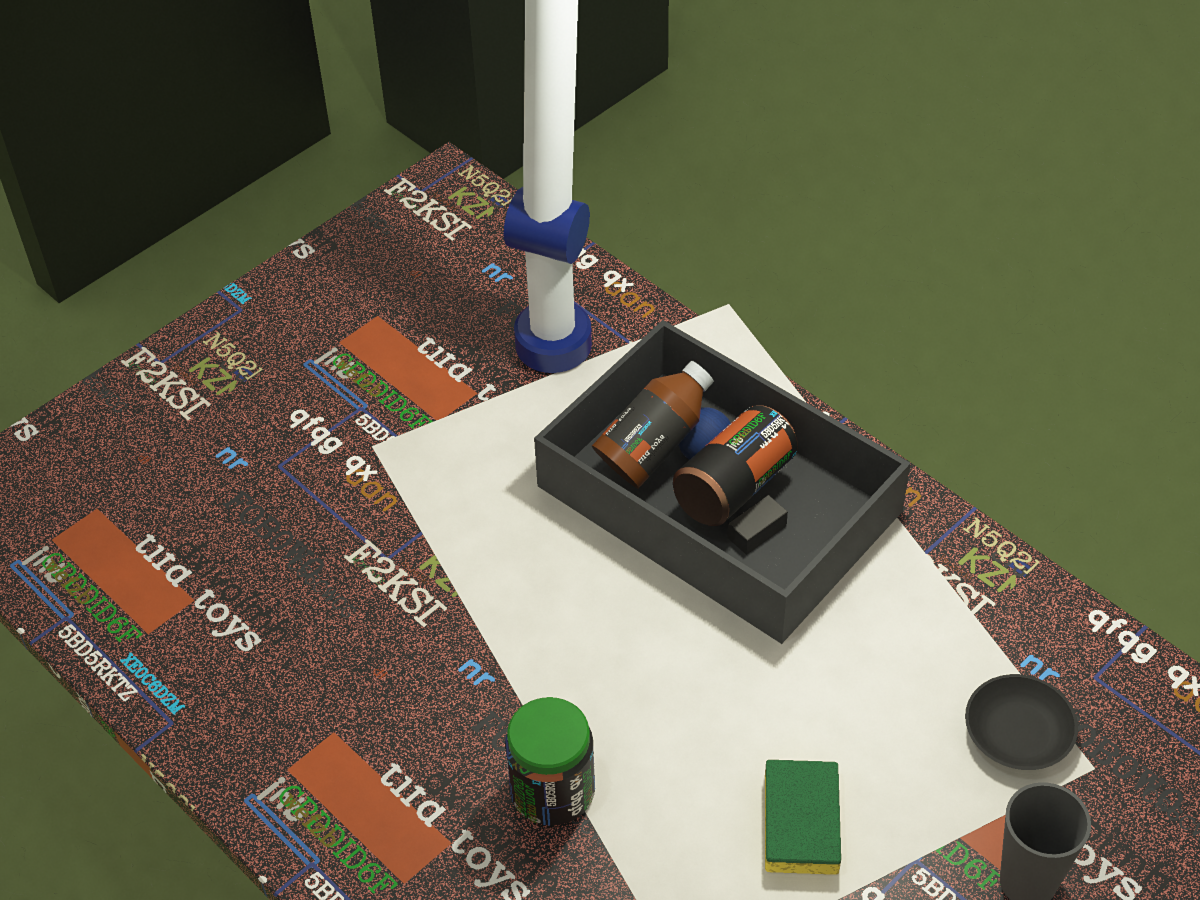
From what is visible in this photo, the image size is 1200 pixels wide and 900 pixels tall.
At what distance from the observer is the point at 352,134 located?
3.515 m

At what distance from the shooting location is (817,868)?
163.7 cm

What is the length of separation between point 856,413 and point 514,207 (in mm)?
1294

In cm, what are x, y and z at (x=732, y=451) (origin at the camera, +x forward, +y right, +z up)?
(182.7, 12.5, -0.1)

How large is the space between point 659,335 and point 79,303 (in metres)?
1.606

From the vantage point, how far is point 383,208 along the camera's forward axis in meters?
2.182

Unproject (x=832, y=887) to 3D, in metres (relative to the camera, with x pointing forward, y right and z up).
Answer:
(1.639, 0.197, -0.371)

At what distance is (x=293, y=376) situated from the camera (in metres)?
2.022

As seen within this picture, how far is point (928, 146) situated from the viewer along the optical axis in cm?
346.5

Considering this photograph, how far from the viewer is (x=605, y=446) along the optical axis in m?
1.850

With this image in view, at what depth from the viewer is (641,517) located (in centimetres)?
182.2

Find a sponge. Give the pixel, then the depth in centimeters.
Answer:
(802,817), 165.3 centimeters

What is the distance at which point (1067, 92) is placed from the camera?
355.1 centimetres

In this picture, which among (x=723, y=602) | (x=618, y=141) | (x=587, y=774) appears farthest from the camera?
(x=618, y=141)

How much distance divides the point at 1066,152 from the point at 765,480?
1821mm

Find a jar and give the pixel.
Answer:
[550,761]

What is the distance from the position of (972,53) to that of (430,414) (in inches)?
78.33

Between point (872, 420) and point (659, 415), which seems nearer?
point (659, 415)

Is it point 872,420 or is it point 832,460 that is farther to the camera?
point 872,420
